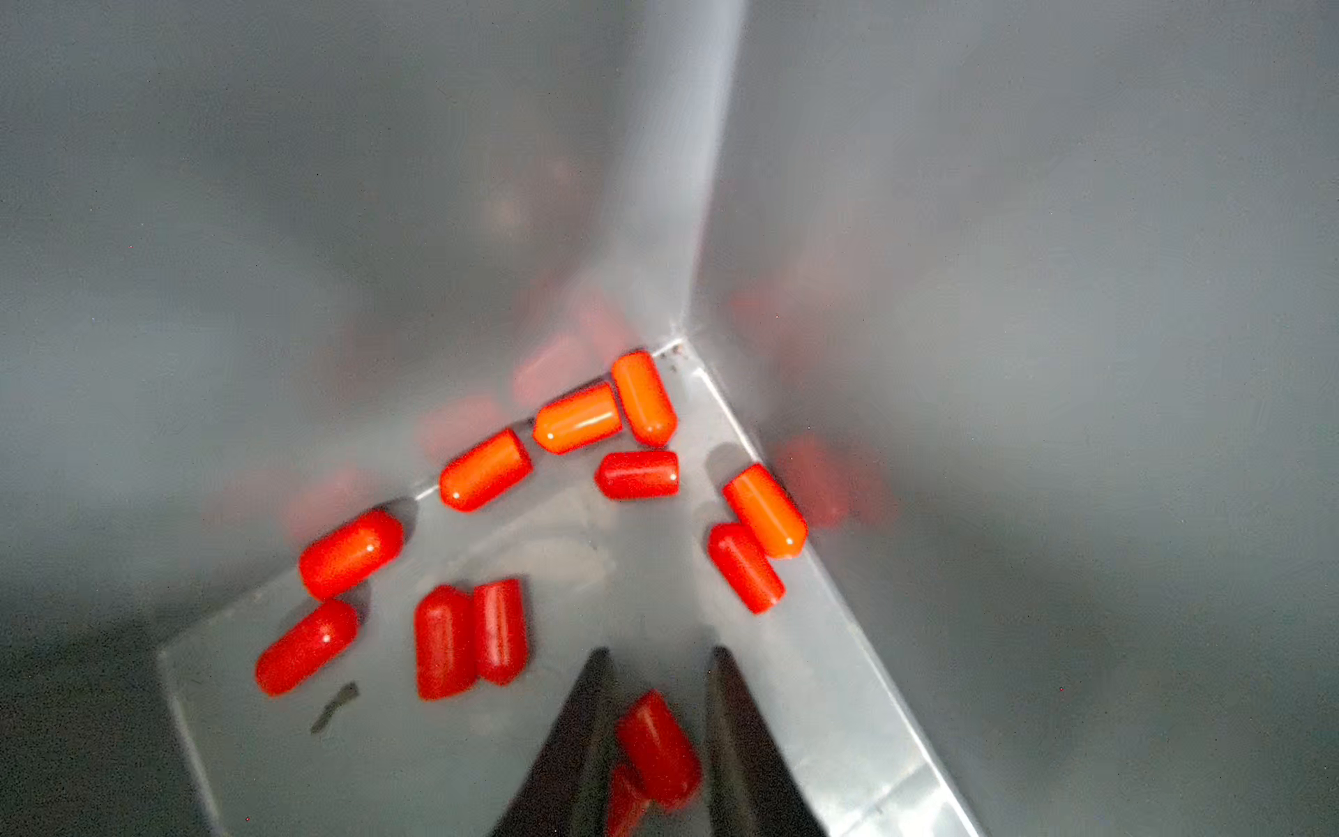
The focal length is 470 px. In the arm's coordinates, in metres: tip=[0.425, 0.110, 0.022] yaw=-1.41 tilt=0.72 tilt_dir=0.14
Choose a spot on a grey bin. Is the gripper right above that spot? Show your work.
Grey bin: at (318, 190)
Going straight down, the gripper lands at: (664, 679)
Gap right in the picture ≈ -0.035 m
Gap up in the picture ≈ 0.055 m
Picture right, in the arm's axes = (cos(yaw), sin(yaw)) = (cos(-1.41), sin(-1.41)) = (0.160, -0.987)
Picture up, in the arm's axes = (-sin(yaw), cos(yaw)) = (0.987, 0.160)
Move = gap right × picture right + gap up × picture up = -0.035 × (0.160, -0.987) + 0.055 × (0.987, 0.160) = (0.049, 0.043) m
New position = tip + move = (0.425, 0.110) + (0.049, 0.043) = (0.474, 0.153) m
Length of the move = √(0.049² + 0.043²) = 0.065 m
Lined up (within 0.02 m)? 0.065 ≥ 0.02, so no
